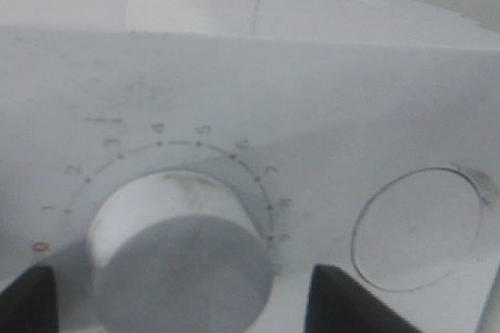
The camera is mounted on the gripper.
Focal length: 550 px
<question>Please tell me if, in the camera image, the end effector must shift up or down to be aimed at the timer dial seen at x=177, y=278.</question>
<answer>Up</answer>
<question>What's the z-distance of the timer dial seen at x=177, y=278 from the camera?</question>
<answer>10.9 centimeters</answer>
